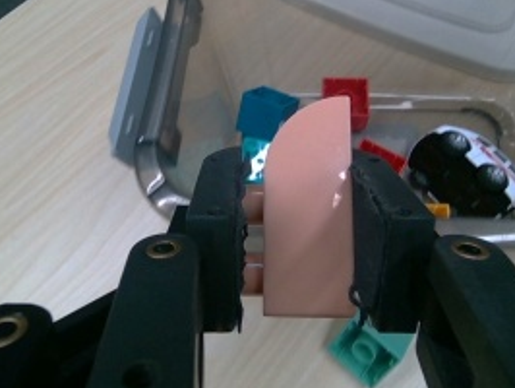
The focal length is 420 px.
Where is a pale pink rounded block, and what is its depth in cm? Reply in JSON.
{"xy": [310, 212], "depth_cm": 10.2}
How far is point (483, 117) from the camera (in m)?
0.303
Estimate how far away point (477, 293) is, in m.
0.061
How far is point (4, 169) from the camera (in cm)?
32.8
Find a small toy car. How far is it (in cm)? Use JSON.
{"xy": [465, 167], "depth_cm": 24.3}
